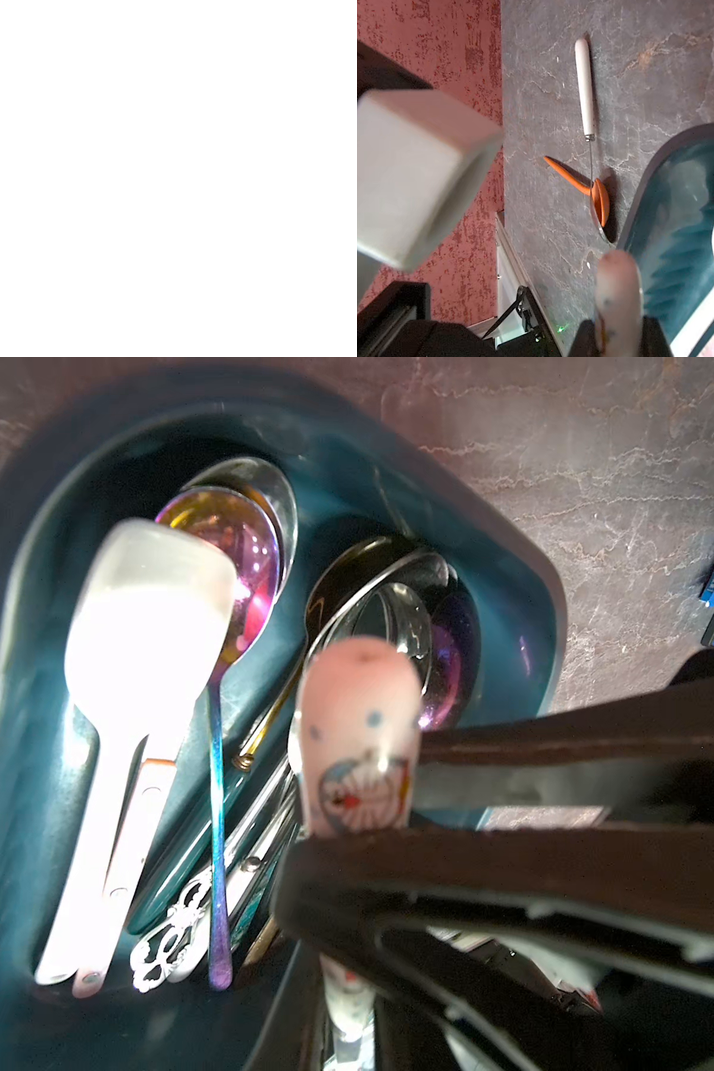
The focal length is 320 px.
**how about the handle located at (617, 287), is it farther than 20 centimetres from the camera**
no

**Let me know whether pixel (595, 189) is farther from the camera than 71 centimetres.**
no

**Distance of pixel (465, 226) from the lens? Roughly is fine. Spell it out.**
seventy-five centimetres

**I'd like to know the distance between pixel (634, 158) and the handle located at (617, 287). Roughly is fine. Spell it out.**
seventeen centimetres

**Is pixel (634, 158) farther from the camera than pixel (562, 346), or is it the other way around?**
pixel (562, 346)

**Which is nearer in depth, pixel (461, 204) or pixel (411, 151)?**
pixel (411, 151)

